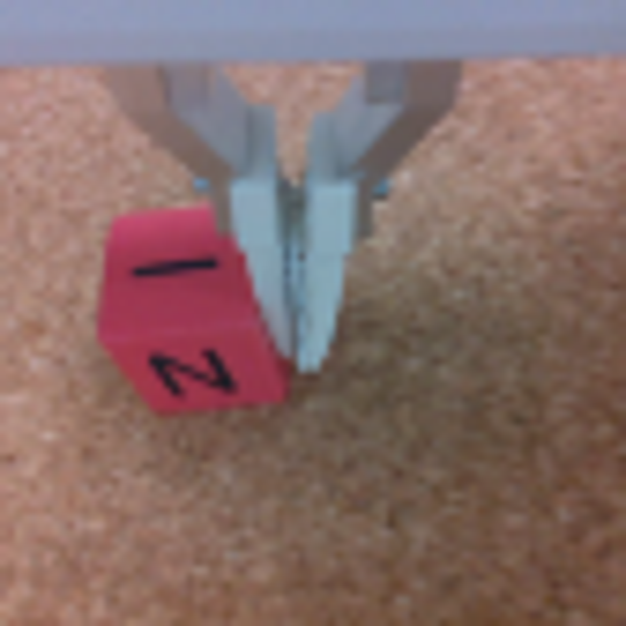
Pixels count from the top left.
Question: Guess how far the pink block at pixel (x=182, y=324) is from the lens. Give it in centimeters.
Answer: Approximately 23.0 centimeters.

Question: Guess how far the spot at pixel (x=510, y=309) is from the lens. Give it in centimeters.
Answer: Approximately 19.8 centimeters.

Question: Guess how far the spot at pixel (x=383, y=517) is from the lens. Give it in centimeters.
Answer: Approximately 17.5 centimeters.

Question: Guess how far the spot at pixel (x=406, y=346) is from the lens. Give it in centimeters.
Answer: Approximately 19.7 centimeters.

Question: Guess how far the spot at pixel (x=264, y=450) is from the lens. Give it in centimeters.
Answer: Approximately 18.6 centimeters.

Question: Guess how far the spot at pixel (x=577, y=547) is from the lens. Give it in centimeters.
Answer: Approximately 16.8 centimeters.

